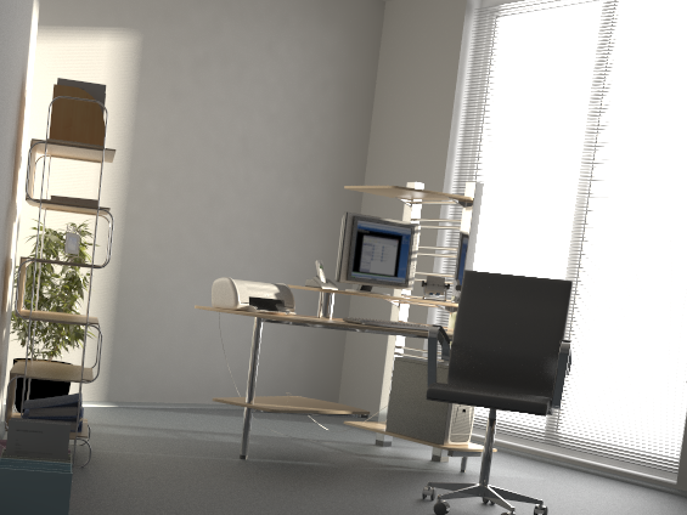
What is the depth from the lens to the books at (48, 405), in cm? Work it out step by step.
Edges: (22, 413), (81, 405)
Actual size across the view ≈ 27.1 cm
Size in pixels = √((81 − 22)² + (413 − 405)²) = 60 px
Focal length ≈ 1080 px
Distance from the camera = focal length × actual size ÷ size in pixels = 1080 × 27.1 ÷ 60 = 487.8 cm
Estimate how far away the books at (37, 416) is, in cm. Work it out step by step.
Edges: (21, 418), (80, 419)
Actual size across the view ≈ 27.1 cm
Size in pixels = √((80 − 21)² + (419 − 418)²) = 59 px
Distance from the camera = focal length × actual size ÷ size in pixels = 1080 × 27.1 ÷ 59 = 496.1 cm
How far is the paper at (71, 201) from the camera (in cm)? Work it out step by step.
Edges: (50, 199), (98, 204)
Actual size across the view ≈ 22.2 cm
Size in pixels = √((98 − 50)² + (204 − 199)²) = 48 px
Distance from the camera = focal length × actual size ÷ size in pixels = 1080 × 22.2 ÷ 48 = 499.5 cm
